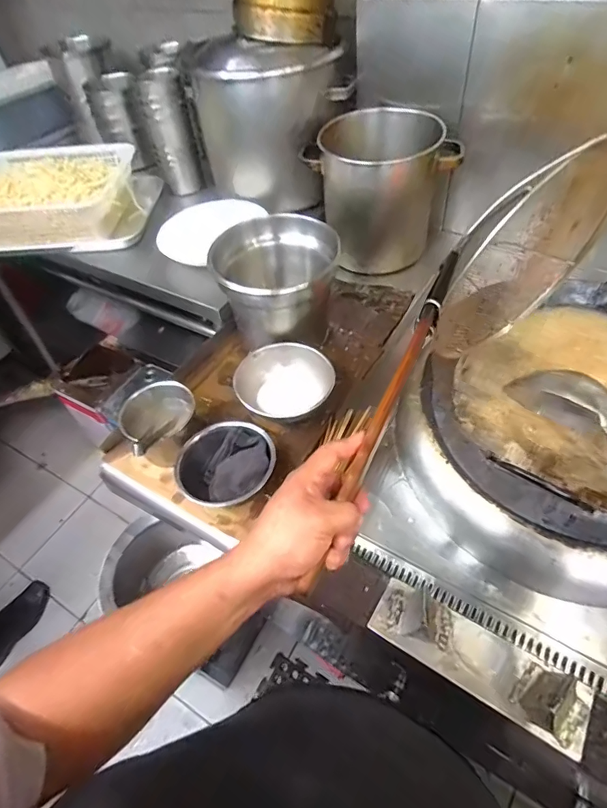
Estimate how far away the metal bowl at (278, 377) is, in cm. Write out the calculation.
Endpoints: (232, 382), (335, 382)
Physical size ≈ 18.2 cm
Size in pixels = 335 − 232 = 103 px
Focal length ≈ 450 px
Depth = focal length × physical size / size in pixels = 450 × 18.2 / 103 = 79.5 cm
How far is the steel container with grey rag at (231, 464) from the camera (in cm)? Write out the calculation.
Endpoints: (175, 464), (275, 464)
Physical size ≈ 15.8 cm
Size in pixels = 275 − 175 = 100 px
Depth = focal length × physical size / size in pixels = 450 × 15.8 / 100 = 71.1 cm
